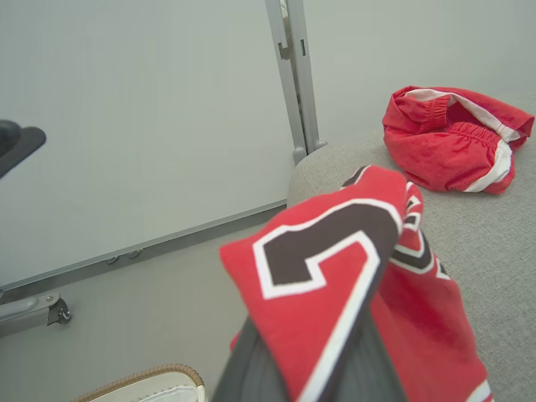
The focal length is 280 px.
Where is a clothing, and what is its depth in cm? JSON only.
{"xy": [454, 132], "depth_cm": 32.9}
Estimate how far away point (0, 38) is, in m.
0.513
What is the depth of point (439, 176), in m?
0.313
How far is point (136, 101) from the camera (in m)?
0.657
